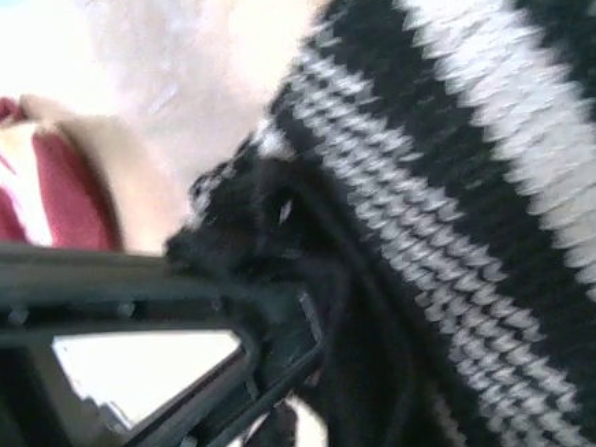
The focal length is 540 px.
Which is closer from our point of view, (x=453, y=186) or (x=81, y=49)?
(x=453, y=186)

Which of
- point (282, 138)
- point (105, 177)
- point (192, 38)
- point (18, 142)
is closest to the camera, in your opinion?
point (282, 138)

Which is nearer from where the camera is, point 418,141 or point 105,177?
point 418,141

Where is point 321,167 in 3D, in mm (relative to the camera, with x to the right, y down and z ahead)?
(4, -8, 78)

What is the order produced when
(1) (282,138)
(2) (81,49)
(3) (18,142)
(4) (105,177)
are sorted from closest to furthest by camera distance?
1. (1) (282,138)
2. (2) (81,49)
3. (4) (105,177)
4. (3) (18,142)

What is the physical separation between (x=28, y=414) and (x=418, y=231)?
7.7cm

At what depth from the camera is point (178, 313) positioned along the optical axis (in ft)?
0.31

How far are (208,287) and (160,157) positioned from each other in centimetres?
8.4

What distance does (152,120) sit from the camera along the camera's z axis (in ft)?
0.52

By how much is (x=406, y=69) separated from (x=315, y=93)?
0.051 ft

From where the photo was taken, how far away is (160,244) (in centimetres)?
19.3

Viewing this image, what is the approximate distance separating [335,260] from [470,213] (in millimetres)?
23

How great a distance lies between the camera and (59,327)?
0.286 feet

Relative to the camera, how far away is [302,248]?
3.29 inches

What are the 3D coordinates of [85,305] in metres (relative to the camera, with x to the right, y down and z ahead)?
(-0.034, 0.013, 0.090)

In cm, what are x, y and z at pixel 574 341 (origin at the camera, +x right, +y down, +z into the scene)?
(3.1, 1.3, 5.7)

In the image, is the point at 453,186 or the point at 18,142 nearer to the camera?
the point at 453,186

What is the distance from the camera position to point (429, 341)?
69mm

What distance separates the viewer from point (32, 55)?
0.26 metres

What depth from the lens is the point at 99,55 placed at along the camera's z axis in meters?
0.18

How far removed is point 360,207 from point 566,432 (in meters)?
0.04

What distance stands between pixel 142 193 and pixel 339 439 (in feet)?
0.46

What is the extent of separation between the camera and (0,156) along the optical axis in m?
0.34
